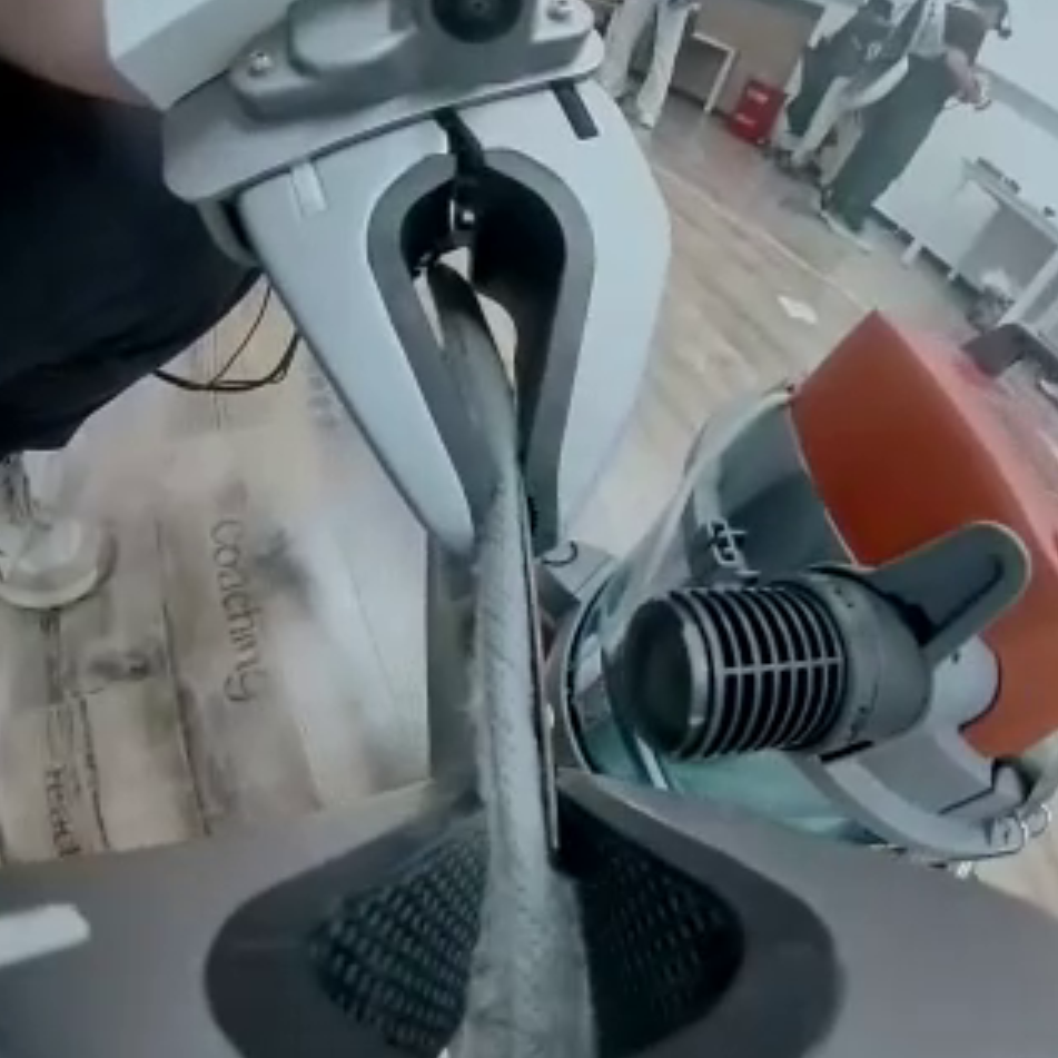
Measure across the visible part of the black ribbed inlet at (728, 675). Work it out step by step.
Real size ≈ 4.6 cm
Edges: (722, 589), (735, 752)
Size in the image = √((735 − 722)² + (752 − 589)²) = 164 px
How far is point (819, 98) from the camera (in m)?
2.894
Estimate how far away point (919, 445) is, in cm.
16.5
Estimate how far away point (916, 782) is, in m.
0.176
